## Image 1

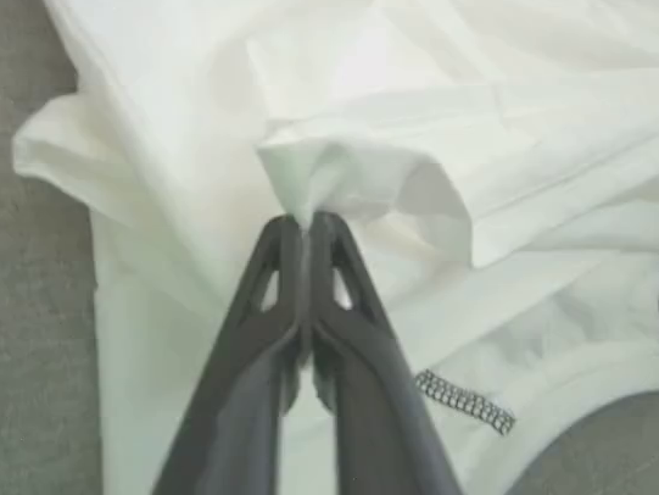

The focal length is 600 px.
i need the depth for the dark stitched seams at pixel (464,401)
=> 20.6cm
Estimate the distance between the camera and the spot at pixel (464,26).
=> 25.5cm
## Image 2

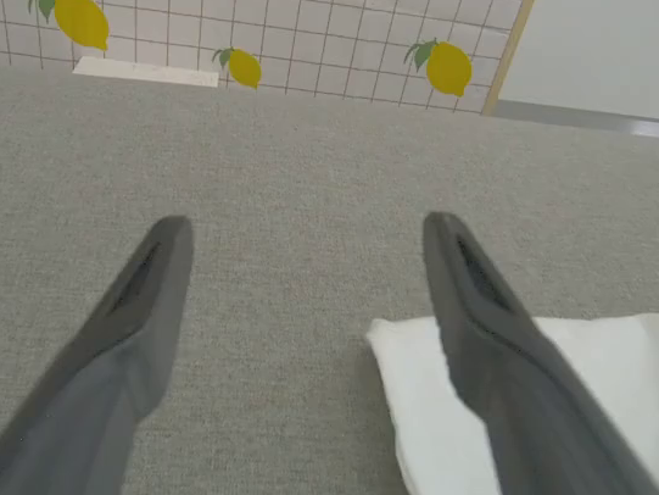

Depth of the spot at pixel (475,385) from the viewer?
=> 8.5cm
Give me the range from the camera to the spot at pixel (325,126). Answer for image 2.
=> 42.5cm
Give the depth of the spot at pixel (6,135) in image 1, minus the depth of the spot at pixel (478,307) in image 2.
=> 9.1cm
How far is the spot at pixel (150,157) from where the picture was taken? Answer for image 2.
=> 35.0cm
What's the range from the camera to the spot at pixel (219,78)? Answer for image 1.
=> 18.5cm
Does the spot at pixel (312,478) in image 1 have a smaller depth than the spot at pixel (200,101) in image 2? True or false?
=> True
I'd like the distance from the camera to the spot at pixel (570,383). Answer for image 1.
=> 23.1cm
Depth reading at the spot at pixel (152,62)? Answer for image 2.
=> 92.9cm
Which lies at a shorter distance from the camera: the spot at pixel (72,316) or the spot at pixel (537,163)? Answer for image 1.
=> The spot at pixel (72,316)
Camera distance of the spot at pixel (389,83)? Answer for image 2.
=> 99.8cm
